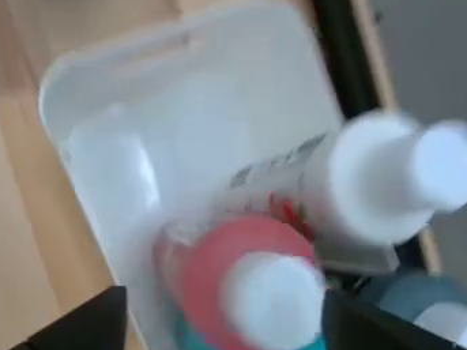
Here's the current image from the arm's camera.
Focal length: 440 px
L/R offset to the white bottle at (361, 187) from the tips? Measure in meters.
0.053 m to the right
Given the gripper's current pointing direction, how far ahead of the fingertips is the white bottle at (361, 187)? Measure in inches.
2.3 in
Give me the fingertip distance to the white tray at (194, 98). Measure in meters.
0.212 m
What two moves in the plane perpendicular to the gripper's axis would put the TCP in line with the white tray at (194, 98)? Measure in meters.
0.005 m to the left / 0.035 m up
